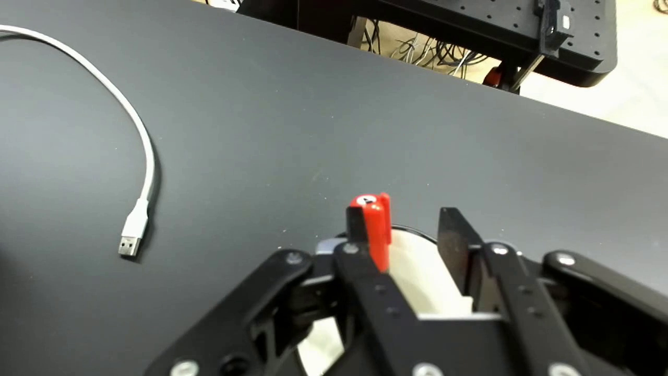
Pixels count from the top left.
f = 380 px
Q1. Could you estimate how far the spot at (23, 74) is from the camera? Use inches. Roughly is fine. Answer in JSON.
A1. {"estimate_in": 12}

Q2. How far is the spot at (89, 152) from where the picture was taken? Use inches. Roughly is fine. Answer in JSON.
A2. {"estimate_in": 12}

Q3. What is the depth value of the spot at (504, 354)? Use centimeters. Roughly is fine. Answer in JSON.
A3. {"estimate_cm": 8}

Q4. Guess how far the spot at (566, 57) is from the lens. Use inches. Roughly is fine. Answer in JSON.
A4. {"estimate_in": 16}

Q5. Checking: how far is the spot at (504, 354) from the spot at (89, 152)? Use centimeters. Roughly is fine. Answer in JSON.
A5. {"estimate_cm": 31}

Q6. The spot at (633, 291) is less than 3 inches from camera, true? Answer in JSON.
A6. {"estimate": false}

